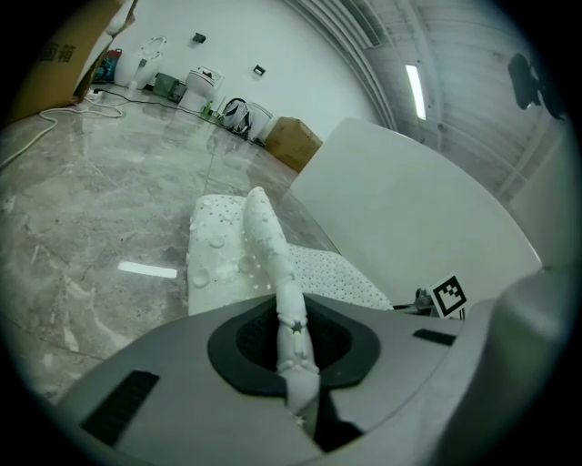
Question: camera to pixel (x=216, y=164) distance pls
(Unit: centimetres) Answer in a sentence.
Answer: In camera coordinates, pixel (x=216, y=164) has a depth of 45.0cm.

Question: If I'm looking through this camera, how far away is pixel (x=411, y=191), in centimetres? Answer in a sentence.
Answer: The camera's distance to pixel (x=411, y=191) comes out to 38.5cm.

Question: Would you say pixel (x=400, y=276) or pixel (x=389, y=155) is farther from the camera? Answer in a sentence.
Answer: For pixel (x=400, y=276) versus pixel (x=389, y=155), the deeper object is pixel (x=389, y=155).

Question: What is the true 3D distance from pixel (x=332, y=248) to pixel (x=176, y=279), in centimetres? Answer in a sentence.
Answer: Between pixel (x=332, y=248) and pixel (x=176, y=279), the distance is 51.2cm.

